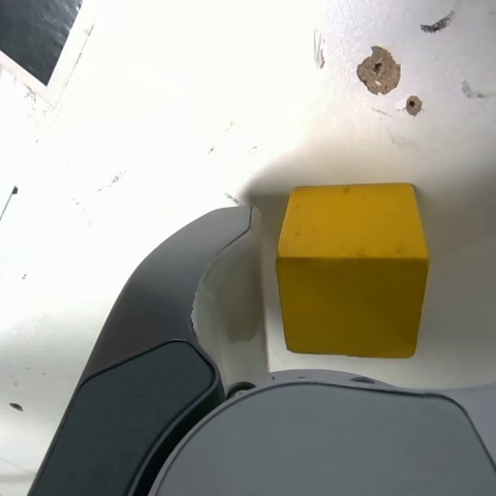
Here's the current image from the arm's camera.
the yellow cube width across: 3.9 cm
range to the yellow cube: 10.6 cm
